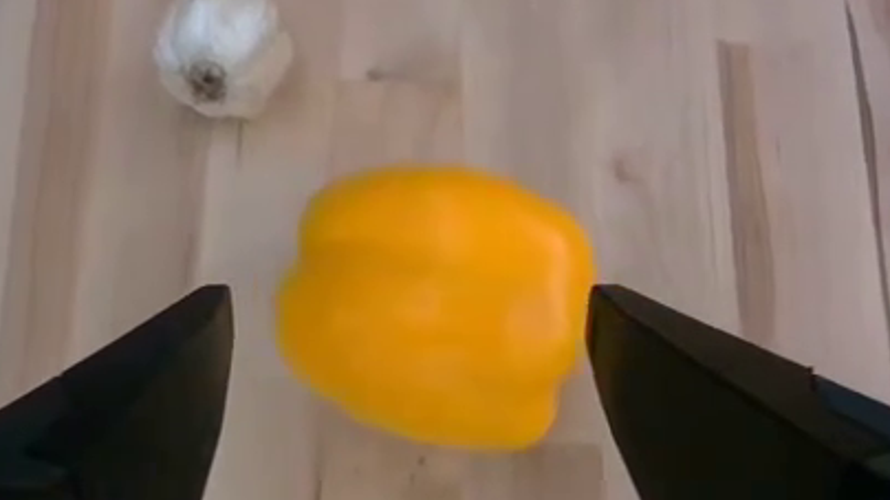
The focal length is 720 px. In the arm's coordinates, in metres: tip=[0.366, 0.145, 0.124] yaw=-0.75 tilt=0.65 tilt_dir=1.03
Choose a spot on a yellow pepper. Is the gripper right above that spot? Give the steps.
Yellow pepper: at (428, 307)
Spot straight below the gripper: (449, 351)
Offset right in the image ≈ -0.005 m
Offset up in the image ≈ 0.011 m
Image right, in the arm's axes = (cos(yaw), sin(yaw)) = (cos(-0.75), sin(-0.75)) = (0.732, -0.682)
Image up, in the arm's axes = (-sin(yaw), cos(yaw)) = (0.682, 0.732)
Move = offset right × image right + offset up × image up = -0.005 × (0.732, -0.682) + 0.011 × (0.682, 0.732) = (0.004, 0.011) m
New position = tip + move = (0.366, 0.145) + (0.004, 0.011) = (0.370, 0.156) m
Distance to move = √(0.004² + 0.011²) = 0.012 m
Lined up (within 0.02 m)? 0.012 < 0.02, so yes
